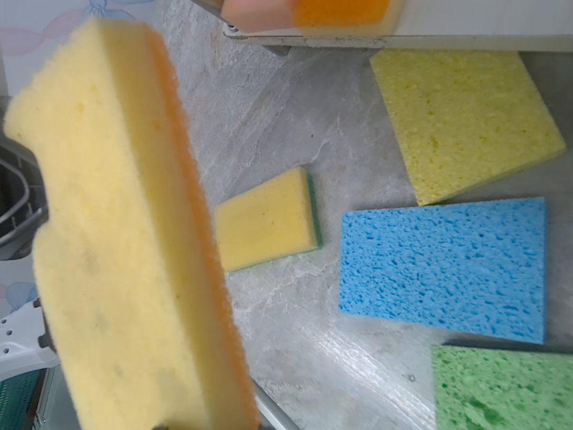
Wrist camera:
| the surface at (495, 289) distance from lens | 0.239 m |
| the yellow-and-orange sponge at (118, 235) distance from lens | 0.083 m |
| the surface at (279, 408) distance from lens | 0.331 m |
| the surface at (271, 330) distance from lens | 0.348 m |
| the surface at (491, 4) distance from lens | 0.218 m |
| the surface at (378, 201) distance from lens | 0.305 m |
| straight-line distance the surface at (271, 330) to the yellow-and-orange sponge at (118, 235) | 0.286 m |
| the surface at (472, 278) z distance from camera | 0.247 m |
